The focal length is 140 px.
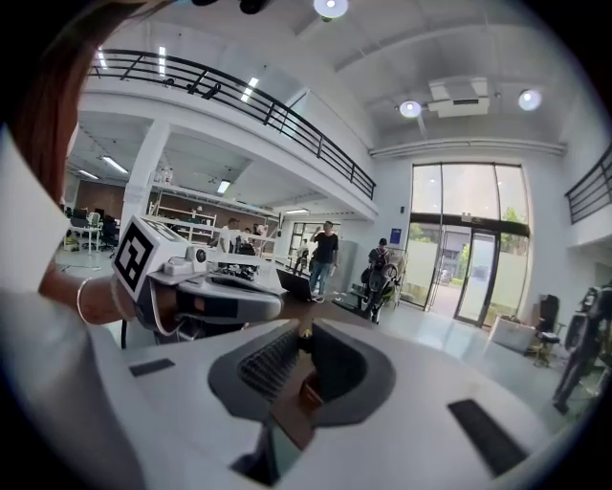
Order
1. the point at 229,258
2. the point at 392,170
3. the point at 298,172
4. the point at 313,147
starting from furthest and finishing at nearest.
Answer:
the point at 392,170 → the point at 313,147 → the point at 298,172 → the point at 229,258

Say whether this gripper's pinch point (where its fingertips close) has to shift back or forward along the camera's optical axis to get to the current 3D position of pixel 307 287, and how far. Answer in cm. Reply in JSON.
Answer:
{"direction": "forward", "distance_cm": 84.4}

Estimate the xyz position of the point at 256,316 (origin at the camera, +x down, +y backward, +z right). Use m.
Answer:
(0.069, -0.129, -0.050)

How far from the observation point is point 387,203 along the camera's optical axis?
3.996 m

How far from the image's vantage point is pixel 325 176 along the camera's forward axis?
2714mm

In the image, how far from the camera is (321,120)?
110.64 inches

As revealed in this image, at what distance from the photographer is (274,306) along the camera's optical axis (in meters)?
0.139

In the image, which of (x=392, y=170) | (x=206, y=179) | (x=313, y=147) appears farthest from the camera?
(x=392, y=170)

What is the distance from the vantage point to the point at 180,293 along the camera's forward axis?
4.22 inches

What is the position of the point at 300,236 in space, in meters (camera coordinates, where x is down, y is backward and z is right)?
(-0.364, -5.958, -0.294)

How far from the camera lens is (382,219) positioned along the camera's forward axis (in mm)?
4069

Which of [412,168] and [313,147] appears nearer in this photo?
[313,147]

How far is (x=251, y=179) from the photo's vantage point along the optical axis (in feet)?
11.053

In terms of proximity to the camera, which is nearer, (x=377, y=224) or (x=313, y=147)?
(x=313, y=147)

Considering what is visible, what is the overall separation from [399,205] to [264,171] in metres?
3.769

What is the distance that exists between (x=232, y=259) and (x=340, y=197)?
2.497m

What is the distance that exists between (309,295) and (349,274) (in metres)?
3.820

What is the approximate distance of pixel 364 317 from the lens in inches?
50.96

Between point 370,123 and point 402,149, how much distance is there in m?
1.412

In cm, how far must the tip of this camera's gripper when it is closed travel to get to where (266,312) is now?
4.6

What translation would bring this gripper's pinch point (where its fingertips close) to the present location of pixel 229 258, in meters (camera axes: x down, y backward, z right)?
(0.146, -1.909, -1.165)

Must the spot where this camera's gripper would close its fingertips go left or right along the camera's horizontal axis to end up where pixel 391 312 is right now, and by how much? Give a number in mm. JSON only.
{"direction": "right", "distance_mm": 1999}

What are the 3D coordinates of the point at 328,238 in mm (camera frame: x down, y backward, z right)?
(-155, -3225, 466)

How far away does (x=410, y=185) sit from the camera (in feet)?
11.688

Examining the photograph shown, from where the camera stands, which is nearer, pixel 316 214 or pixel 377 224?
pixel 377 224

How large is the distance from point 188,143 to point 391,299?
5.646 m

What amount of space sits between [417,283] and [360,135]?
4613 mm
